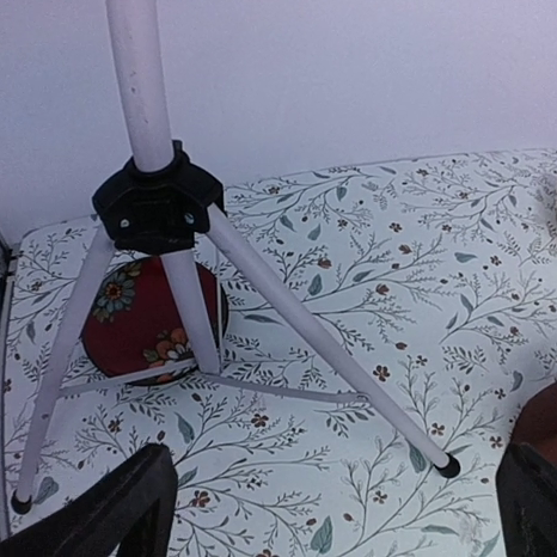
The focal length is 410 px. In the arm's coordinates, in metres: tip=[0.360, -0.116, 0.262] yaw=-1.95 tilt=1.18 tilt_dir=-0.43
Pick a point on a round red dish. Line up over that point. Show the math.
Round red dish: pixel (136, 324)
Going straight down, the gripper lands at: (298, 534)
Error right in the image: about -0.178 m
Error up in the image: about 0.187 m
Image right, in the arm's axes = (cos(yaw), sin(yaw)) = (cos(-1.95), sin(-1.95)) = (-0.370, -0.929)
Image up, in the arm's axes = (-sin(yaw), cos(yaw)) = (0.929, -0.370)
Move = error right * image right + error up * image up = -0.178 * (-0.370, -0.929) + 0.187 * (0.929, -0.370) = (0.240, 0.096) m
Goal = tip + move = (0.360, -0.116) + (0.240, 0.096) = (0.600, -0.020) m
Distance to move = sqrt(0.240^2 + 0.096^2) = 0.258 m
Lined up before moving (within 0.02 m)? 0.258 >= 0.02, so no
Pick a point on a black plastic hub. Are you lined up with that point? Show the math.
Black plastic hub: pixel (158, 200)
Going straight down, the gripper lands at: (298, 534)
Error right in the image: about -0.078 m
Error up in the image: about 0.110 m
Image right, in the arm's axes = (cos(yaw), sin(yaw)) = (cos(-1.95), sin(-1.95)) = (-0.370, -0.929)
Image up, in the arm's axes = (-sin(yaw), cos(yaw)) = (0.929, -0.370)
Move = error right * image right + error up * image up = -0.078 * (-0.370, -0.929) + 0.110 * (0.929, -0.370) = (0.131, 0.032) m
Goal = tip + move = (0.360, -0.116) + (0.131, 0.032) = (0.491, -0.084) m
Distance to move = sqrt(0.131^2 + 0.032^2) = 0.135 m
Lined up (within 0.02 m)? 0.135 >= 0.02, so no
